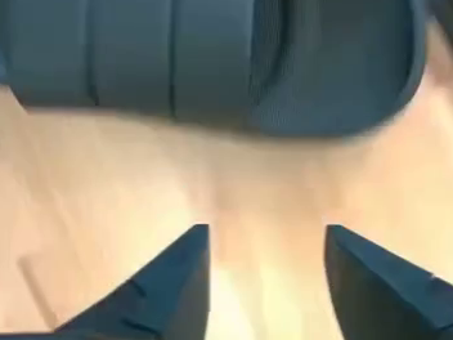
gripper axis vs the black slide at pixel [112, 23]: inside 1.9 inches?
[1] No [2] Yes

1

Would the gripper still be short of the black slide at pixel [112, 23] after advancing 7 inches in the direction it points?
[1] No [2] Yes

1

